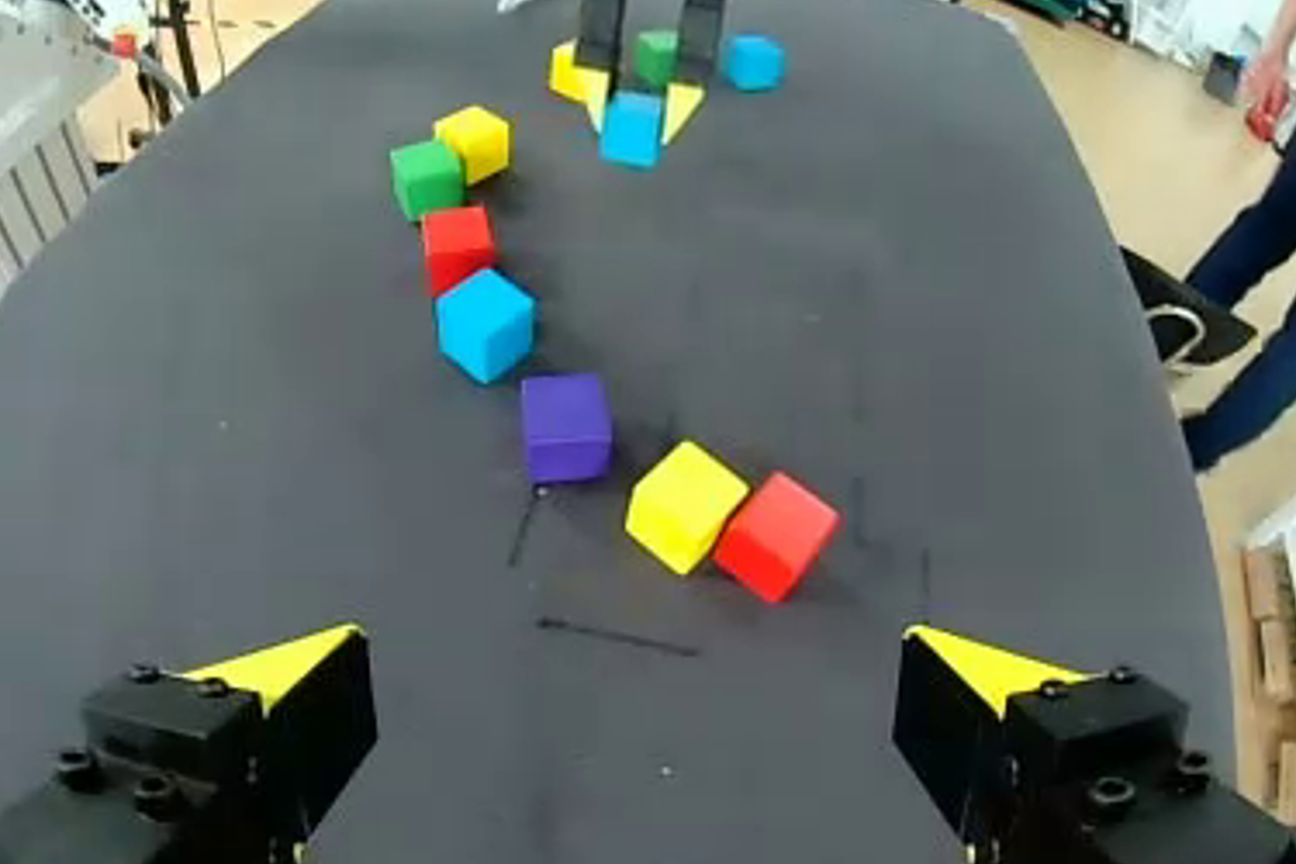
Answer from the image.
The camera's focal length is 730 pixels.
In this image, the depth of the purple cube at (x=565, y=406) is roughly 26.7 cm.
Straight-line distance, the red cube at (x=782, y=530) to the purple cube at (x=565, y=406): 9.0 cm.
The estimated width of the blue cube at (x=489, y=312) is 4.1 cm.
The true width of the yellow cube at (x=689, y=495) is 3.2 cm.
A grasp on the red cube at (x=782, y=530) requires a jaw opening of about 3.0 cm.
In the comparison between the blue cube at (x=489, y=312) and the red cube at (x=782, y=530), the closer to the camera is the red cube.
